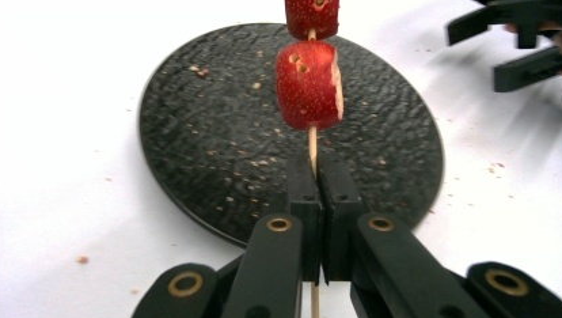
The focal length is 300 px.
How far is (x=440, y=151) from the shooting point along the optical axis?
0.675ft

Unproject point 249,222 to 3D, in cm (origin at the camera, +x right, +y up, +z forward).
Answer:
(-1.7, -3.4, 15.7)

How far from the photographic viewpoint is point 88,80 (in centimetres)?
21.8

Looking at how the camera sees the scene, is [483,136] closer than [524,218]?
No

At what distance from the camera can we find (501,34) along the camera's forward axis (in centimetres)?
37.4

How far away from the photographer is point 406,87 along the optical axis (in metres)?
0.24

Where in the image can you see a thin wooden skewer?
[312,143]

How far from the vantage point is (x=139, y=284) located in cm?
14.8

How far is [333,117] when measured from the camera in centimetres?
9.6

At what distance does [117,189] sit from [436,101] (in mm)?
272

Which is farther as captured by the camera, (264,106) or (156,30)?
(156,30)

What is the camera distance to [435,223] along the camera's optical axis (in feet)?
0.65

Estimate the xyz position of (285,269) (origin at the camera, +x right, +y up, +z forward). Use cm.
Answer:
(0.1, -2.2, 5.7)

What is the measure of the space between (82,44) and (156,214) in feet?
0.55

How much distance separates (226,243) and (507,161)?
0.781ft

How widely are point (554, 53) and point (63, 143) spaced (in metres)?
0.35

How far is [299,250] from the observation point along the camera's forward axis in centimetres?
6.2

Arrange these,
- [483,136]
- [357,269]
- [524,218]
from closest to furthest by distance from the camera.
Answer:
1. [357,269]
2. [524,218]
3. [483,136]
